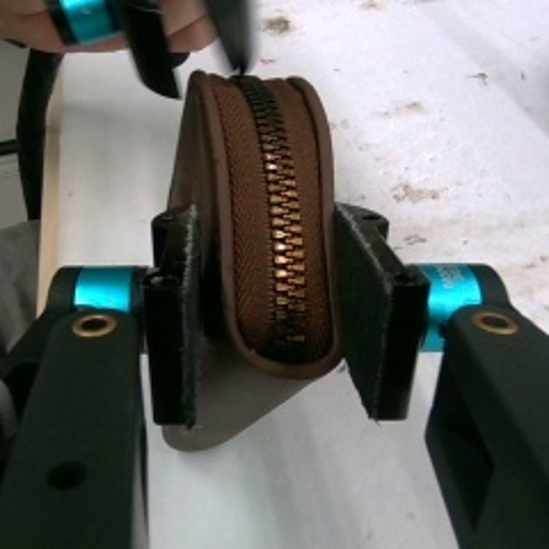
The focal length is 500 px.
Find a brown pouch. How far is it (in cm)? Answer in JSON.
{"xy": [252, 188], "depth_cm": 11.0}
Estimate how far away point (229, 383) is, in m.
0.10
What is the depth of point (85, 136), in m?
0.31
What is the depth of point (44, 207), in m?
0.28
